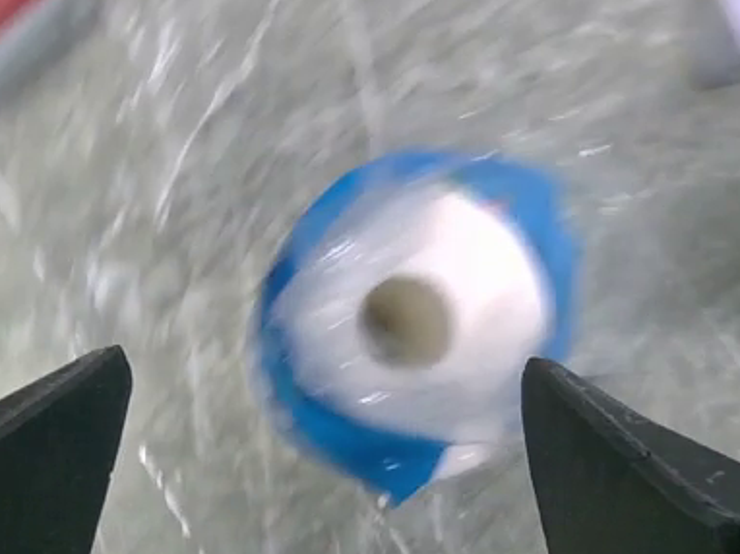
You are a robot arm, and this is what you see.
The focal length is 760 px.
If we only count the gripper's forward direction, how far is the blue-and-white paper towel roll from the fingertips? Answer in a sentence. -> The along-axis distance from the fingertips to the blue-and-white paper towel roll works out to 8.9 cm.
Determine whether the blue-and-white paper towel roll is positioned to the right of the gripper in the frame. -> Yes.
